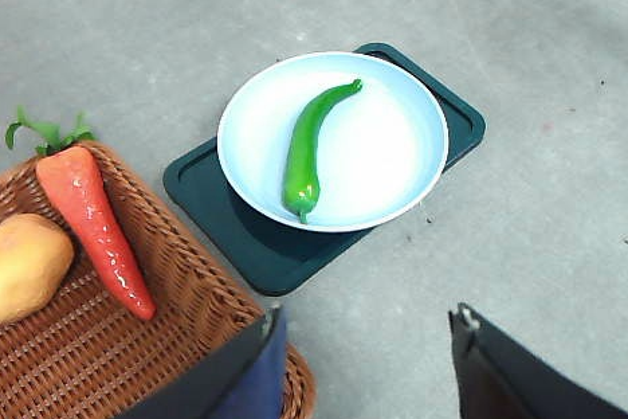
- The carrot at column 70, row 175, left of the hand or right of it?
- Left, that's it.
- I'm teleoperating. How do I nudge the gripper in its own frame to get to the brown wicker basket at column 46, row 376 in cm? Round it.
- To get to the brown wicker basket at column 46, row 376: 23 cm to the left, 19 cm down and 24 cm forward.
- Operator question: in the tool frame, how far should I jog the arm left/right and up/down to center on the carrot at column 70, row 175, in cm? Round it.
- The in-plane displacement from the gripper axis to the carrot at column 70, row 175 amounts to 22 cm to the left and 7 cm down.
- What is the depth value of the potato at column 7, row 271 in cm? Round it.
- It's roughly 41 cm from the lens.
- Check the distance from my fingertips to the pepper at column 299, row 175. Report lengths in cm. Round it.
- 38 cm, roughly.
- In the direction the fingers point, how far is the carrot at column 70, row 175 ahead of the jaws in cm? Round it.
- That'd be 31 cm.
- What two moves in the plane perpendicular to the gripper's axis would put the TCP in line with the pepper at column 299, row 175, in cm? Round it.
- The in-plane displacement from the gripper axis to the pepper at column 299, row 175 amounts to 6 cm to the left and 8 cm down.
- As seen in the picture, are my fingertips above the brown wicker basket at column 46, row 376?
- Yes.
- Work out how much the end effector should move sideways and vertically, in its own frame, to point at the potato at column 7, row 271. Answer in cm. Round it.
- To center the potato at column 7, row 271 on the tool axis, the gripper moves 24 cm to the left and 12 cm down.
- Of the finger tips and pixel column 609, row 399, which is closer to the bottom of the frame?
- Pixel column 609, row 399 is nearer the bottom of the frame than the finger tips.
